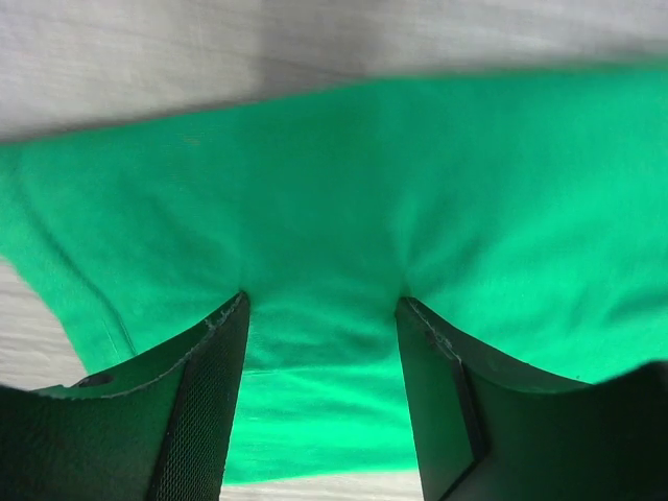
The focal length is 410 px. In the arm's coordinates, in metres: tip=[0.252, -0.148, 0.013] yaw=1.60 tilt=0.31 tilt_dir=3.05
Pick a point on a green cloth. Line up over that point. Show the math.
Green cloth: pixel (499, 197)
Spot straight below the gripper: (325, 301)
Gap right in the image: about 0.054 m
Gap up in the image: about 0.041 m
Image right, in the arm's axes = (cos(yaw), sin(yaw)) = (cos(1.60), sin(1.60)) = (-0.029, 1.000)
Image up, in the arm's axes = (-sin(yaw), cos(yaw)) = (-1.000, -0.029)
Move = gap right * image right + gap up * image up = 0.054 * (-0.029, 1.000) + 0.041 * (-1.000, -0.029) = (-0.043, 0.053) m
Goal = tip + move = (0.252, -0.148) + (-0.043, 0.053) = (0.209, -0.095) m
Distance to move = sqrt((-0.043)^2 + 0.053^2) = 0.068 m
Lined up before moving (within 0.02 m)? 0.068 >= 0.02, so no
